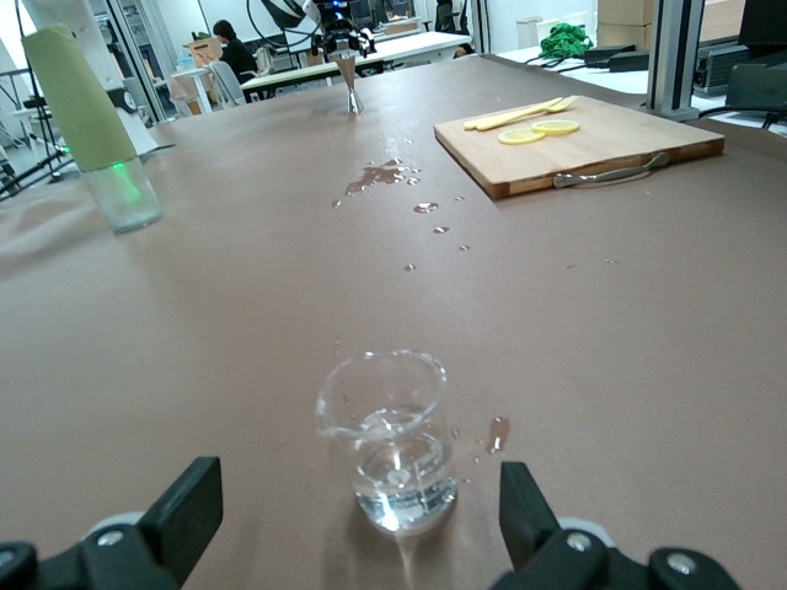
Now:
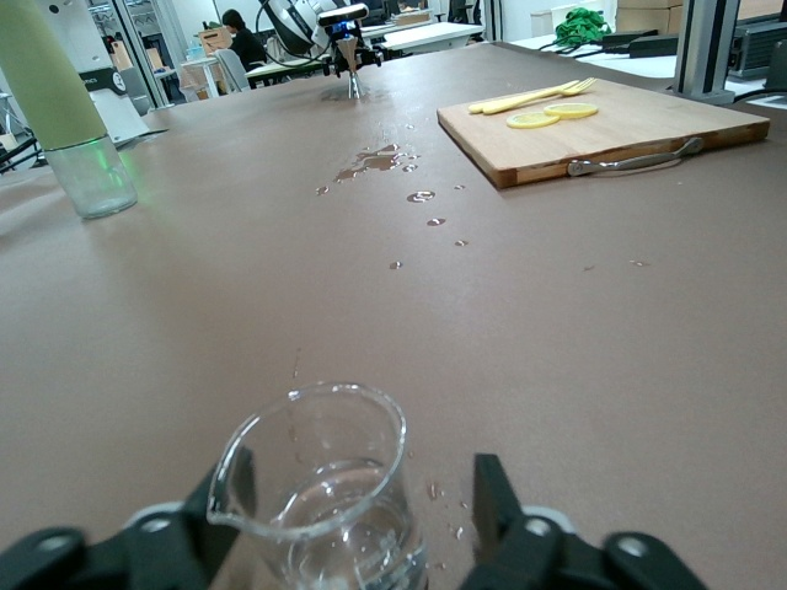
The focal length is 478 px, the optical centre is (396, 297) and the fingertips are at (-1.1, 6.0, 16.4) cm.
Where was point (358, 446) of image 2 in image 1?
[407, 394]
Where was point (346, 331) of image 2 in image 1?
[373, 322]
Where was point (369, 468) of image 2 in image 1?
[412, 413]
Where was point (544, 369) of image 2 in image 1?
[536, 345]
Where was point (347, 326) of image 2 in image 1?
[374, 318]
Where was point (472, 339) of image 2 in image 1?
[479, 324]
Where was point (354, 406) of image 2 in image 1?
[408, 365]
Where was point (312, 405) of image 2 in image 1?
[380, 364]
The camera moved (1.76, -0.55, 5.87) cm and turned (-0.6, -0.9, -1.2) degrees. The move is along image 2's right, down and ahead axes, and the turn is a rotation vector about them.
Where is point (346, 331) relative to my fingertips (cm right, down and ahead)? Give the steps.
Match in image 1: (373, 322)
Lens distortion: small
Corrected for the turn = (373, 322) rotated by (0.6, 0.9, 1.2) degrees = (380, 317)
Shift in x = 380 − 346 = 34 px
Pixels from centre = 380 − 396 = -16 px
Depth = (focal length × move right − pixels from centre × move ahead) / shift = (478 × 1.76 − (-16) × 5.87) / 34 = (841.28 − (-93.92)) / 34 = 935.2 / 34 = 27.5 cm
Right of the camera = (x − centre x) × depth / focal length = (346 − 396) × 27.5 / 478 = -2.9 cm
Down from the camera = (y − centre y) × depth / focal length = (331 − 297) × 27.5 / 478 = 2.0 cm
From the fingertips = (right, down, depth) − fingertips = (-2.9, 2.0, 27.5) − (-1.1, 6.0, 16.4) = (-1.8, -4.0, 11.1) cm
Between the fingers? no
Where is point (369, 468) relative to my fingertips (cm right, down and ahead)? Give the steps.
Match in image 1: (412, 413)
Lens distortion: small
Corrected for the turn = (412, 413) rotated by (0.6, 0.9, 1.2) degrees = (417, 408)
Shift in y = 408 − 468 = -60 px
Pixels from centre = 408 − 297 = 111 px
Depth = (focal length × move down − pixels from centre × move ahead) / shift = (478 × (-0.55) − 111 × 5.87) / (-60) = (-262.9 − 651.57) / (-60) = -914.47 / (-60) = 15.2 cm
Right of the camera = (x − centre x) × depth / focal length = (369 − 396) × 15.2 / 478 = -0.9 cm
Down from the camera = (y − centre y) × depth / focal length = (468 − 297) × 15.2 / 478 = 5.4 cm
From the fingertips = (right, down, depth) − fingertips = (-0.9, 5.4, 15.2) − (-1.1, 6.0, 16.4) = (0.2, -0.6, -1.2) cm
Between the fingers? yes
